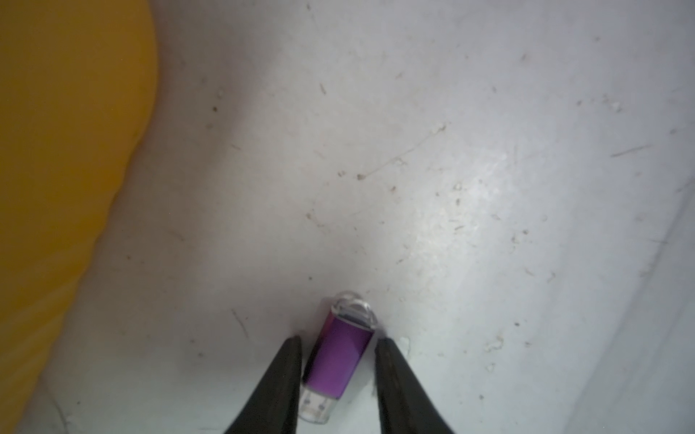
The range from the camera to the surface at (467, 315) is ninety-one millimetres.
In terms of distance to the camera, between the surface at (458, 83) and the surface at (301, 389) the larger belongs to the surface at (301, 389).
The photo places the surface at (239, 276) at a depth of eighty-eight millimetres.
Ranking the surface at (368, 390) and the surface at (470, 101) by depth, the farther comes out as the surface at (368, 390).
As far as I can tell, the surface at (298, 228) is eighty-three millimetres from the camera.
